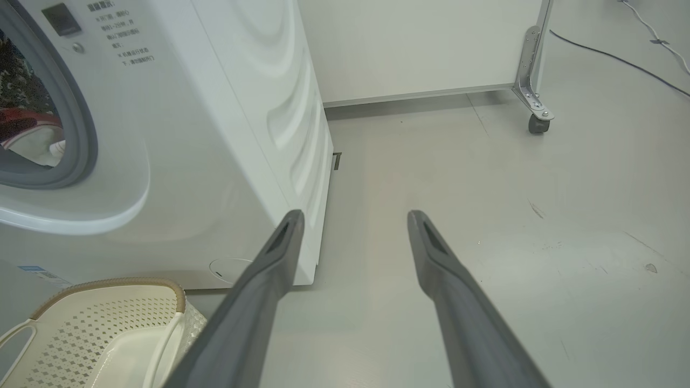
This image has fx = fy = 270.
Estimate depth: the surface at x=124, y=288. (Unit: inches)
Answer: 16.8 in.
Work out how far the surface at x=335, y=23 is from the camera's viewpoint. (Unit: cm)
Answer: The surface at x=335, y=23 sits about 70.5 cm away.
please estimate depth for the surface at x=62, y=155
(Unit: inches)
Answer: Estimated at 12.0 in.
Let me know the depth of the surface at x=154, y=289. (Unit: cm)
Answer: It's about 41.6 cm away.
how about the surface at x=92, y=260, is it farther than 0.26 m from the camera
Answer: Yep.
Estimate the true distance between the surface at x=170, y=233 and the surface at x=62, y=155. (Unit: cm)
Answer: About 14.9 cm apart.
